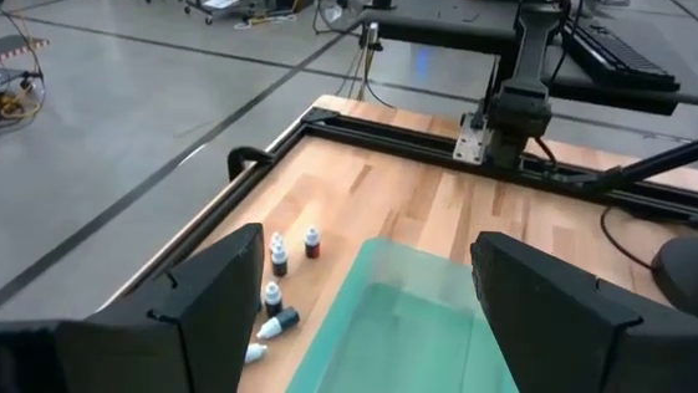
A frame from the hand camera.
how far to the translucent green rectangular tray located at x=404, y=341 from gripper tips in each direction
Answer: Right 64mm, then down 267mm, then forward 254mm
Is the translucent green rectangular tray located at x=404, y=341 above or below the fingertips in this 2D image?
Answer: Below
